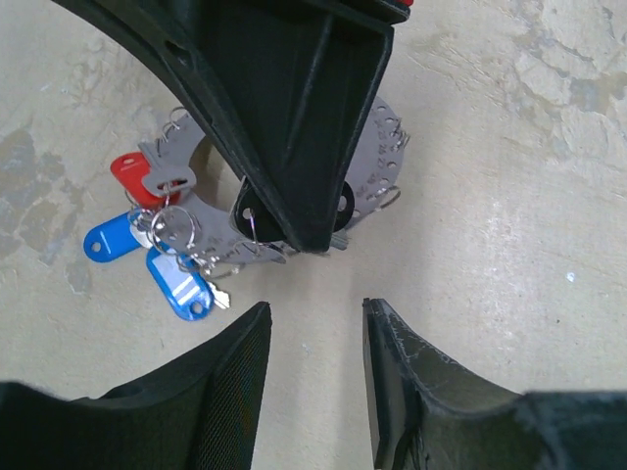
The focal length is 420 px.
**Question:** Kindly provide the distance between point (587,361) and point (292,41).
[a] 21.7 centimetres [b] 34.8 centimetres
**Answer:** a

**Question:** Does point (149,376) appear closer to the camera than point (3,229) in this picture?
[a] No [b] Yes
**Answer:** b

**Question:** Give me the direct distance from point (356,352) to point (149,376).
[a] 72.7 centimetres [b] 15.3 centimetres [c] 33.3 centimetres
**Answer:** b

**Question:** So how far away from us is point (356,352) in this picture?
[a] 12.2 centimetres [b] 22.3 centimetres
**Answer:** b

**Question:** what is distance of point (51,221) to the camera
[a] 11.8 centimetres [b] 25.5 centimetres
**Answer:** b

